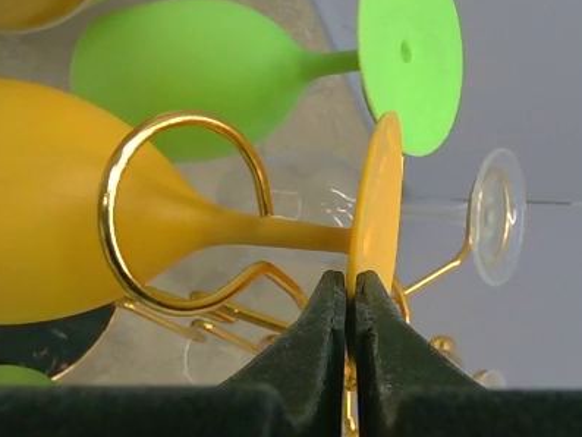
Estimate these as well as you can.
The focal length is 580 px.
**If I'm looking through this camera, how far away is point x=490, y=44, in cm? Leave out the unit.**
58.5

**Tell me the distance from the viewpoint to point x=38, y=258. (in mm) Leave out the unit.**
166

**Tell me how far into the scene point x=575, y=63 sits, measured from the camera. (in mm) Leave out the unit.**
551

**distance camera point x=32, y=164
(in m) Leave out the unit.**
0.165

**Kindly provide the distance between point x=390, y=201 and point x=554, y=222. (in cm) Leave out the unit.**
58.1

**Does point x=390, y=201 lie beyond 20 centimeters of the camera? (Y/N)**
N.

